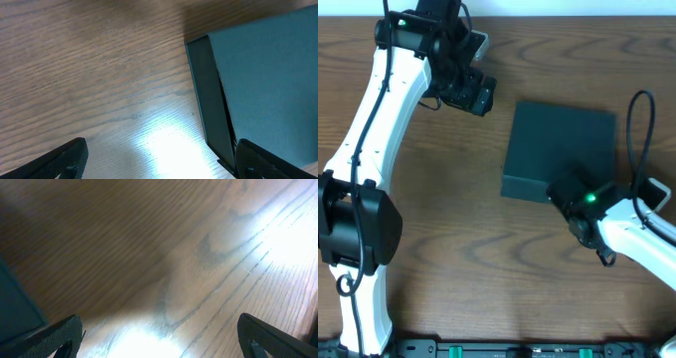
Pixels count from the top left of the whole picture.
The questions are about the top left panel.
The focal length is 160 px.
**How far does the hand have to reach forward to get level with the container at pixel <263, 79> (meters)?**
0.101

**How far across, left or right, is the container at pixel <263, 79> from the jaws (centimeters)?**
11.9 to the right

